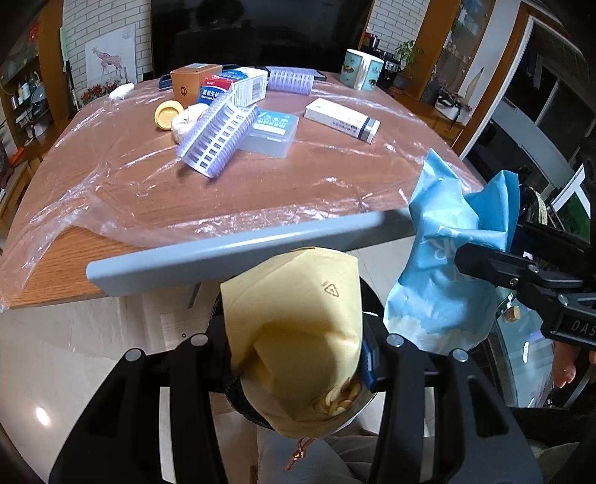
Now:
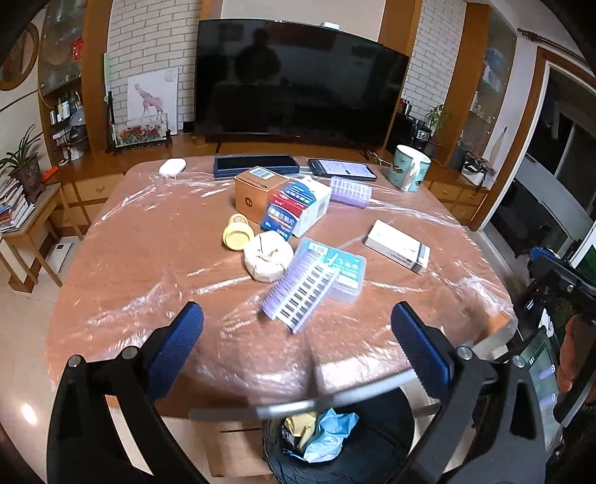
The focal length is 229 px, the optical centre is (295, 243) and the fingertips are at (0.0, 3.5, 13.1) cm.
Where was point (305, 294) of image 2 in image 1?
[214, 137]
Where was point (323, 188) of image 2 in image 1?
[258, 71]
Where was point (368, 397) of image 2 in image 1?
[298, 238]
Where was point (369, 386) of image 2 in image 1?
[299, 225]
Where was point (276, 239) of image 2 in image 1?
[202, 107]
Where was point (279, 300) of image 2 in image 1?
[186, 145]
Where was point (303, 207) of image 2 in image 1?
[232, 81]
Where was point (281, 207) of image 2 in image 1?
[212, 86]
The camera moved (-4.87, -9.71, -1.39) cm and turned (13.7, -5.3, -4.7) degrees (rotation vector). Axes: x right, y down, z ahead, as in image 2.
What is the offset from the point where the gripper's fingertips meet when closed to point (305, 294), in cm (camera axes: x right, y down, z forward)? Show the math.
Match in image 1: (214, 137)
Lens distortion: too large to triangulate
Depth by eye ≈ 19.3 cm
Right of the camera = (x - centre x) × depth / focal length = (305 - 295) × 19.3 / 229 = 0.8 cm
Down from the camera = (y - centre y) × depth / focal length = (294 - 243) × 19.3 / 229 = 4.3 cm
From the fingertips = (right, down, depth) - fingertips = (0.8, 4.3, 19.3) - (0.0, 3.5, 13.1) = (0.8, 0.8, 6.2) cm
Would closing now pinch that exact spot? no
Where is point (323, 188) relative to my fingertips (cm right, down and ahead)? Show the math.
Match in image 1: (258, 71)
Lens distortion: too large to triangulate
Depth by eye ≈ 31.8 cm
Right of the camera ≈ 4.0 cm
Down from the camera ≈ -7.8 cm
From the fingertips = (right, down, depth) - fingertips = (4.0, -7.8, 31.8) - (0.0, 3.5, 13.1) = (4.0, -11.3, 18.7) cm
Would closing now pinch that exact spot? no
